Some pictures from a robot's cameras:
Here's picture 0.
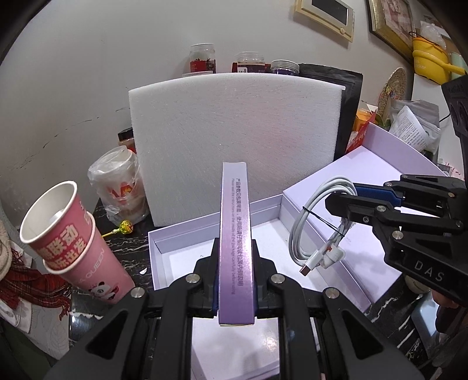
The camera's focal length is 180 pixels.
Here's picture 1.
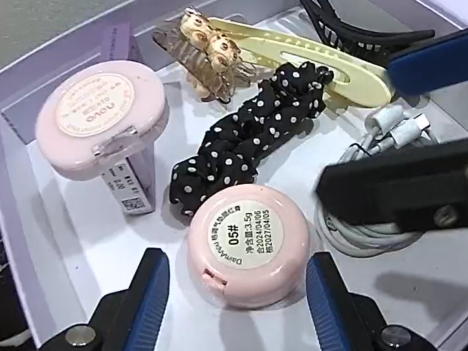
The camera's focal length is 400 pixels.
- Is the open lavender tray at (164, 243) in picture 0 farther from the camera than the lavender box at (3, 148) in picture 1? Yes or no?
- Yes
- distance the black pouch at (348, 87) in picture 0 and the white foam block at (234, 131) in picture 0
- 223 mm
